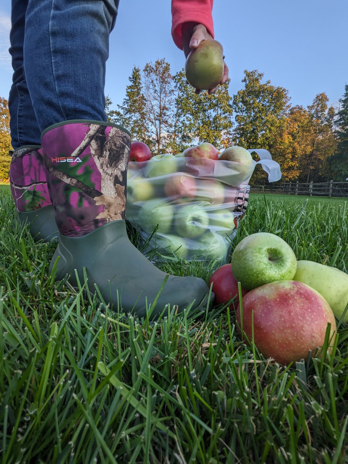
the plastic bag of apples at pixel x=191, y=199 physical width (centimetres): 31.2
camera depth of the plastic bag of apples at pixel x=191, y=199 (centimetres): 67.7
the rubber boot at pixel x=103, y=220 end-to-end length (centimetres): 32.8
